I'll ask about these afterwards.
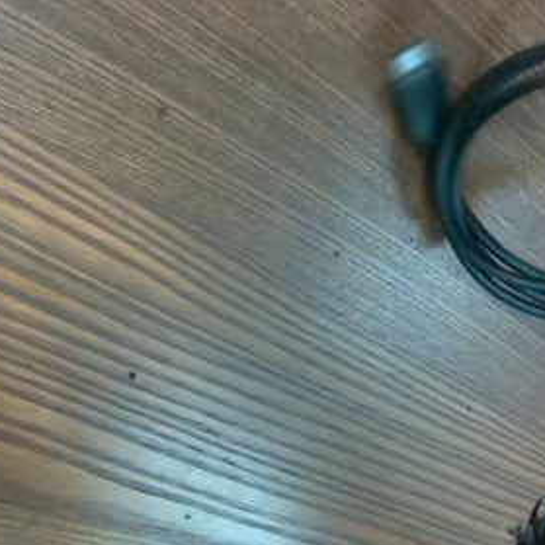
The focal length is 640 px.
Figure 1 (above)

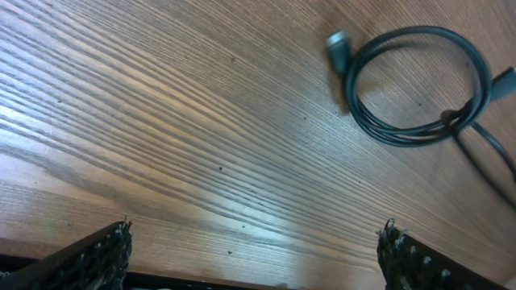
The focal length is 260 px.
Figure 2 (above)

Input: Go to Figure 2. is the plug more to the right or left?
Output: Right.
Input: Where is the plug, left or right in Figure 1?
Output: Right.
